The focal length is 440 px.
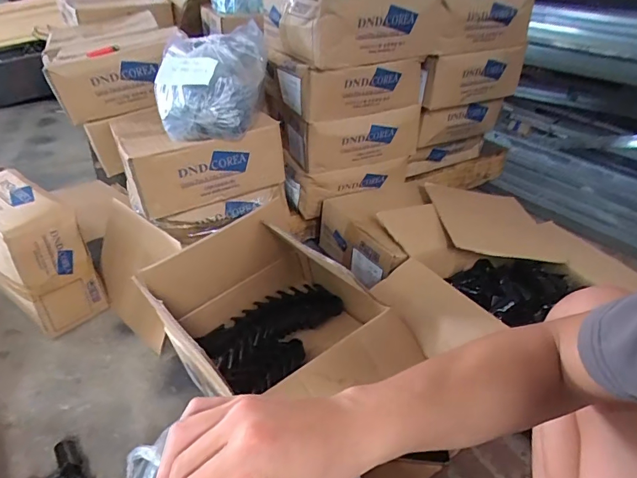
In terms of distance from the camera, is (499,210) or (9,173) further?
(499,210)

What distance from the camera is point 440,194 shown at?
1.24 meters

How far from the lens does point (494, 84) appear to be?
1119mm

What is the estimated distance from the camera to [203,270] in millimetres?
870

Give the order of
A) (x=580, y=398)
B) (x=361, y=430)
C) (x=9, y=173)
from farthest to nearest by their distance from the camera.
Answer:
(x=9, y=173)
(x=580, y=398)
(x=361, y=430)

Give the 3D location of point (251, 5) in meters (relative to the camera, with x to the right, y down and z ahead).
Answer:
(-0.267, -0.930, 1.748)

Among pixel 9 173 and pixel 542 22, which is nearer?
pixel 9 173

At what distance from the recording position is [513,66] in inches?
43.47

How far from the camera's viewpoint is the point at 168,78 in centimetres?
89.8

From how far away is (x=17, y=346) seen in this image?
3.166 ft

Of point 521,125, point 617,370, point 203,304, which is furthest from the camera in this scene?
point 521,125

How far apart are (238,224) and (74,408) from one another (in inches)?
18.79

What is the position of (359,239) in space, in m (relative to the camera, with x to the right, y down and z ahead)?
(0.092, 0.002, 0.996)

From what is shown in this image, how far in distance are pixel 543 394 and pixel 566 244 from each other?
4.021 feet

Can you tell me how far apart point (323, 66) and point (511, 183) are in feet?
3.46

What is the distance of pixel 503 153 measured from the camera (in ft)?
4.59

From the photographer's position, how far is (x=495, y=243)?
1.40 m

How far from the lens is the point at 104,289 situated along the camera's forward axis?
1.06 m

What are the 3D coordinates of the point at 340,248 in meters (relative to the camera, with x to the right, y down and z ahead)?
(0.052, 0.022, 1.045)

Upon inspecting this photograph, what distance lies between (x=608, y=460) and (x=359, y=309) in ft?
1.58

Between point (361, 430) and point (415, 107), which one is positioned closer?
point (361, 430)

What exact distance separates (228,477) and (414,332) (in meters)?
0.55

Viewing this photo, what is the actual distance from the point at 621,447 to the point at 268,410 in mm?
380
